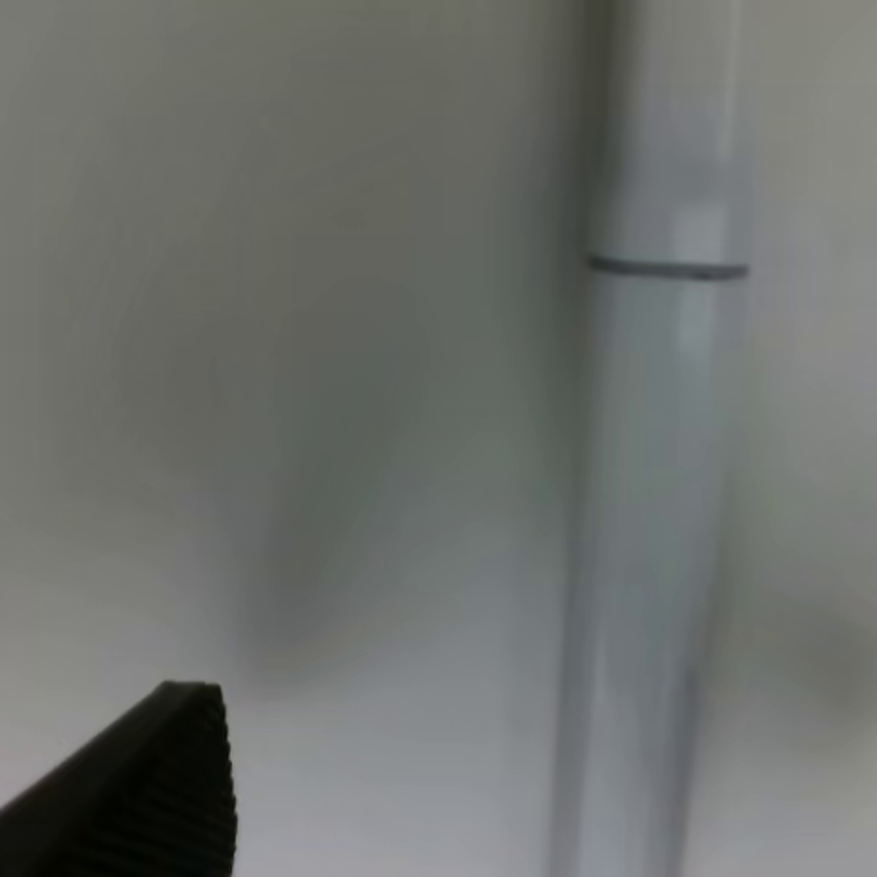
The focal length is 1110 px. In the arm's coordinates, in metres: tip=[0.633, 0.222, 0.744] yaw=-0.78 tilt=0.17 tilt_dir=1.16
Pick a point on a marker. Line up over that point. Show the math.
Marker: pixel (655, 549)
Spot straight below the gripper: (567, 699)
Offset right in the picture: about 0.010 m
Offset up in the picture: about 0.018 m
Picture right, in the arm's axes = (cos(yaw), sin(yaw)) = (cos(-0.78), sin(-0.78)) = (0.711, -0.703)
Picture up, in the arm's axes = (-sin(yaw), cos(yaw)) = (0.703, 0.711)
Move = offset right * picture right + offset up * picture up = 0.010 * (0.711, -0.703) + 0.018 * (0.703, 0.711) = (0.020, 0.006) m
Goal = tip + move = (0.633, 0.222) + (0.020, 0.006) = (0.653, 0.228) m
Distance to move = sqrt(0.020^2 + 0.006^2) = 0.021 m
Lined up already (within 0.02 m)? 0.021 >= 0.02, so no
